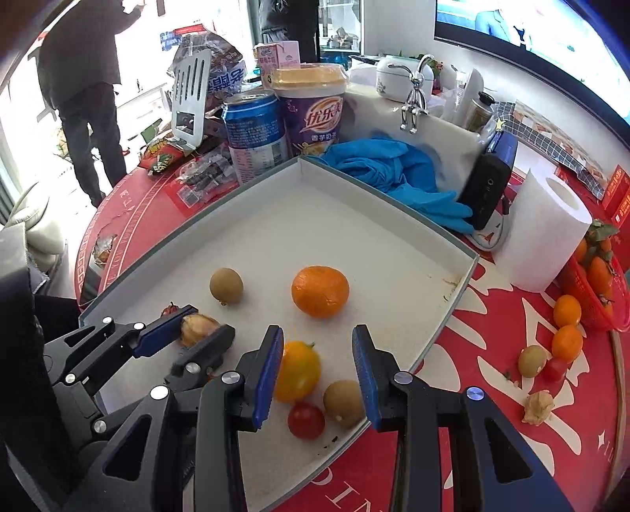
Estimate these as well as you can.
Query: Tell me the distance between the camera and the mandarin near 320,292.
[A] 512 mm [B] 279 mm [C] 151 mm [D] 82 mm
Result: [C]
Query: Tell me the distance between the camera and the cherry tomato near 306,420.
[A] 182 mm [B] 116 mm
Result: [B]
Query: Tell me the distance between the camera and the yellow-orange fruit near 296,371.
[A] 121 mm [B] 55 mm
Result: [A]
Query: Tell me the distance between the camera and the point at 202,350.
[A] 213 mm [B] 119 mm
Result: [B]
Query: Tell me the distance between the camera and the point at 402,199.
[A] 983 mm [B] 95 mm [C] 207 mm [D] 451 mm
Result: [C]
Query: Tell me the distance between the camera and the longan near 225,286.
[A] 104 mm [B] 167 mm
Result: [B]
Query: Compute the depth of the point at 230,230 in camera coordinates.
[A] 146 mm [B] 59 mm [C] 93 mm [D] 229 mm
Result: [D]
